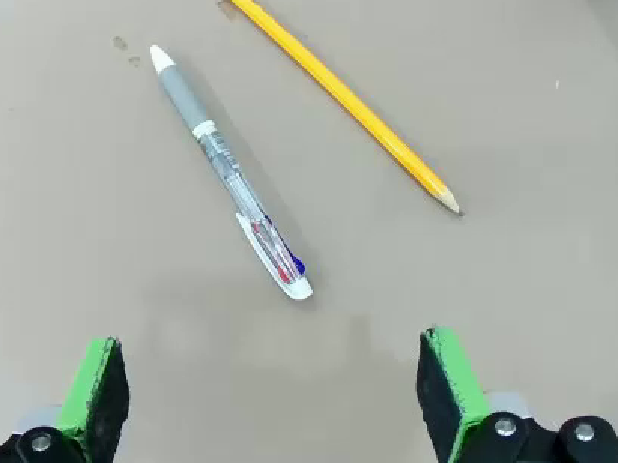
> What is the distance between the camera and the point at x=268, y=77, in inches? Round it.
10
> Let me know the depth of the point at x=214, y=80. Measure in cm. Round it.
25
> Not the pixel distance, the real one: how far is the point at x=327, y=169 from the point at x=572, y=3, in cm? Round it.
16
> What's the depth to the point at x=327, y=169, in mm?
248
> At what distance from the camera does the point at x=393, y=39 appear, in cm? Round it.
25
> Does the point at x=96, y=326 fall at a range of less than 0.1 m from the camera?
No.
